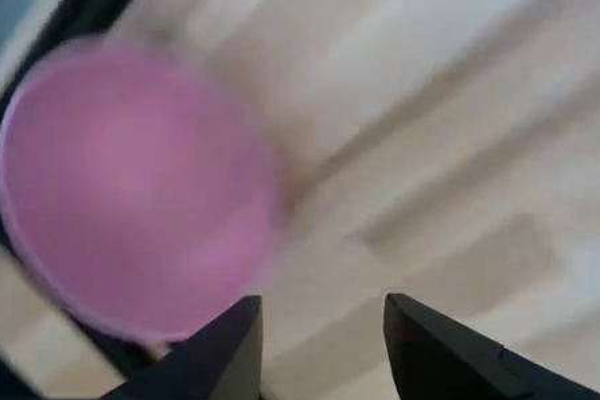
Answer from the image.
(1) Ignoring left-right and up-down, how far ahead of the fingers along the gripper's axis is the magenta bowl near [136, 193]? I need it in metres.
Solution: 0.171 metres
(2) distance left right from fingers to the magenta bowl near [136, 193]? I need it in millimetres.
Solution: 99 millimetres to the left
